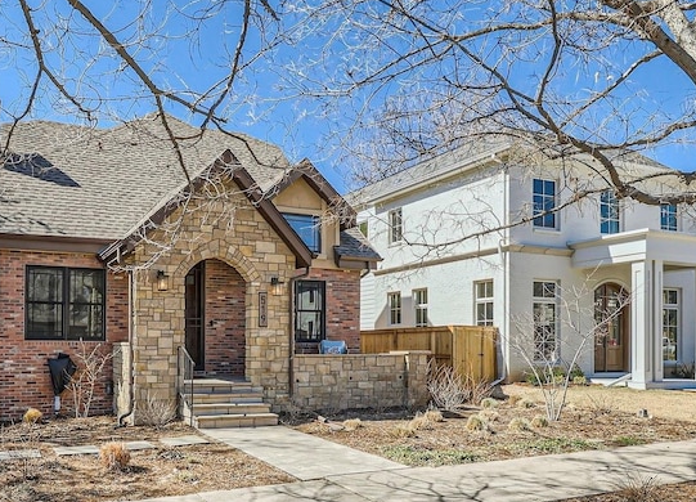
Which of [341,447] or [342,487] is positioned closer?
[342,487]

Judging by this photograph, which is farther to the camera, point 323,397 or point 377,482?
point 323,397

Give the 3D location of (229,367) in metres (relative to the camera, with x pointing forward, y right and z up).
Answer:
(15.20, -2.62, -2.58)

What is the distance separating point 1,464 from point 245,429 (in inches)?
163

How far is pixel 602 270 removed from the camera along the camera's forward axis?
20053 mm

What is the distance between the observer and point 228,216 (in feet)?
42.6

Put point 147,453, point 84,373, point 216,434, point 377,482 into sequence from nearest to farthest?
1. point 377,482
2. point 147,453
3. point 216,434
4. point 84,373

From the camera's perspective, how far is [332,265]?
16.7 meters

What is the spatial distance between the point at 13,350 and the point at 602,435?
10506 mm

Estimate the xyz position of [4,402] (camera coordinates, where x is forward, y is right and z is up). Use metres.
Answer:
(12.63, -6.37, -2.80)

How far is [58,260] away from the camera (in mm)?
13367

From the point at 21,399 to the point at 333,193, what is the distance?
26.1 ft

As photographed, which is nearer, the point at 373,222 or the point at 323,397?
the point at 323,397

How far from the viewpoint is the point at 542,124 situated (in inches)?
260

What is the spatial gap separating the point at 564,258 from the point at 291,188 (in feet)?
27.5

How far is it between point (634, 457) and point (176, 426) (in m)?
7.12

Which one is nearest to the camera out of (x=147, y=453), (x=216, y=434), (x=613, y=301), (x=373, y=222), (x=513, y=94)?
(x=513, y=94)

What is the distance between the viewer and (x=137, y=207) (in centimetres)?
1469

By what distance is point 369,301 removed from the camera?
965 inches

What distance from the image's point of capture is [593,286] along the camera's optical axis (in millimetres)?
20095

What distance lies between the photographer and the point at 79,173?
1515 cm

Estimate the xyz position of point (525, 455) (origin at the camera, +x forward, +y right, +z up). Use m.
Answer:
(9.37, 2.39, -2.75)

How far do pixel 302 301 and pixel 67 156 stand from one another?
6347 millimetres
